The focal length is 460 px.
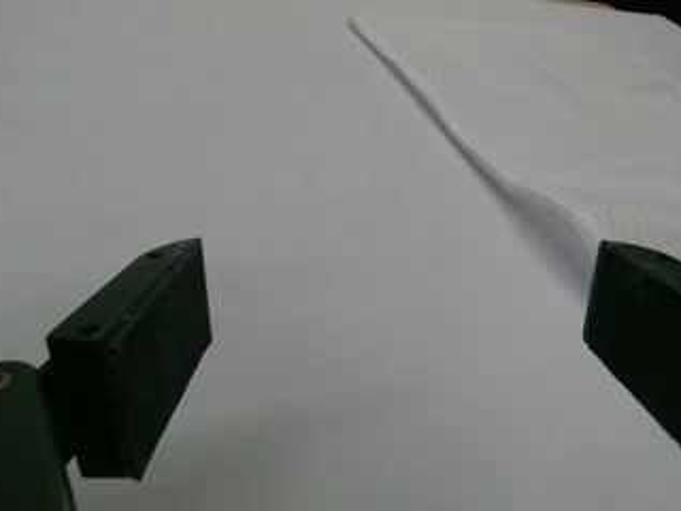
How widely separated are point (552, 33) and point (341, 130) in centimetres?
30.4

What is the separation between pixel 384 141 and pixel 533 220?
87 mm

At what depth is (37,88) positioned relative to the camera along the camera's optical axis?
0.220m

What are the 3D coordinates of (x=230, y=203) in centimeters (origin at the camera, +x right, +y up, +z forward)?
(-4.6, 2.2, 19.5)

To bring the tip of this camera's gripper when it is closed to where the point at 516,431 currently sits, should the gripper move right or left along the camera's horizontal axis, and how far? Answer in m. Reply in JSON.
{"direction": "right", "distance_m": 0.046}

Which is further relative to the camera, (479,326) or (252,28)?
(252,28)

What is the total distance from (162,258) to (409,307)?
0.111m

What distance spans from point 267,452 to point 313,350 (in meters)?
0.036

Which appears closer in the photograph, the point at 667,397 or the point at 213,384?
the point at 667,397

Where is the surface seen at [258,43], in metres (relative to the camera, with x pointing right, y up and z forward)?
(-0.052, 0.135, 0.294)

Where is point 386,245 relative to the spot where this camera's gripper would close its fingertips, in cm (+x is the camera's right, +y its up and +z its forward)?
(0.7, 0.6, 8.6)

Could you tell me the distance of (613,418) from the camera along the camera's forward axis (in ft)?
0.529

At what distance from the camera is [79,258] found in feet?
0.538

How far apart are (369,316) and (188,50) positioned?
0.200 meters

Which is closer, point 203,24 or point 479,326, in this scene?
point 479,326

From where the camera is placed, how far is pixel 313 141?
0.775ft

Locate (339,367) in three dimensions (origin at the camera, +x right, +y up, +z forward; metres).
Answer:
(0.000, -0.037, 0.154)

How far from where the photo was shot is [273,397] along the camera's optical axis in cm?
14.3

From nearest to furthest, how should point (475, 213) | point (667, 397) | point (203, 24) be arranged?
1. point (667, 397)
2. point (475, 213)
3. point (203, 24)

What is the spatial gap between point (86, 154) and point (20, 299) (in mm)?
75

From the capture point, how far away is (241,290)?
0.548ft

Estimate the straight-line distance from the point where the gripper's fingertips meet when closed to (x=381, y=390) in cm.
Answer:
5.8

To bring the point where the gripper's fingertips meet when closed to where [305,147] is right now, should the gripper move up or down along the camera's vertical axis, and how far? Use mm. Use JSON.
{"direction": "up", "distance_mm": 56}

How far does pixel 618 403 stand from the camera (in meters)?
0.166

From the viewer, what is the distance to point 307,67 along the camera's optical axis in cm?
28.6

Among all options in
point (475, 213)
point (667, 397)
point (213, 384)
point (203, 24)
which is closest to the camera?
point (667, 397)

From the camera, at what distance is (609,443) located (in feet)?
0.508
